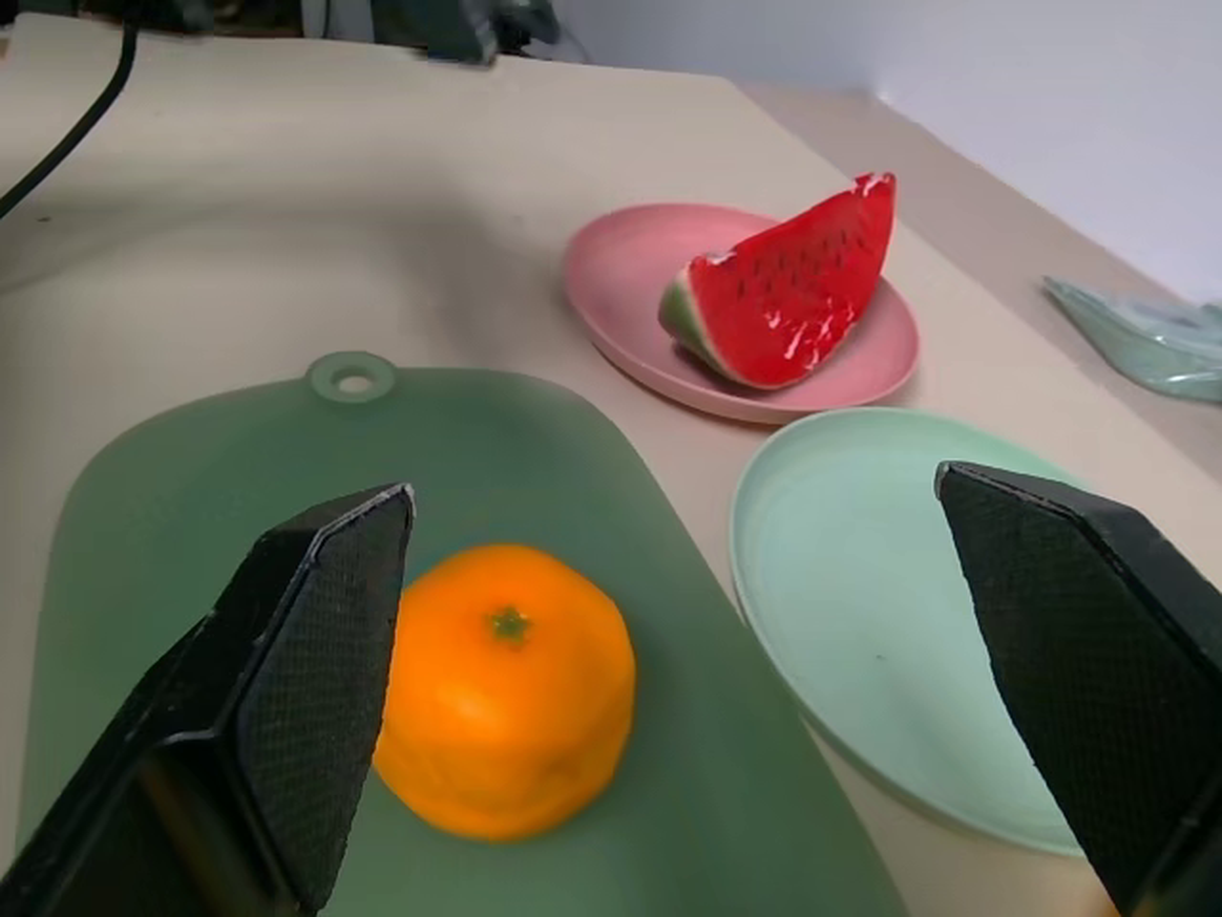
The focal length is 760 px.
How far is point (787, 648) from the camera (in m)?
0.262
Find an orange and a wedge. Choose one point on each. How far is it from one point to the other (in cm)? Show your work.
Orange: at (506, 688), depth ~ 17.3 cm
Wedge: at (785, 289), depth ~ 37.6 cm
Gap across the image ~ 17.8 cm
Depth gap = 37.6 - 17.3 = 20.3 cm
Straight-line distance = sqrt(gap across the image**2 + depth gap**2) = sqrt(17.8**2 + 20.3**2) = 27.0 cm
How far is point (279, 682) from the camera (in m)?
0.063
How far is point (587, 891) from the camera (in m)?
0.199
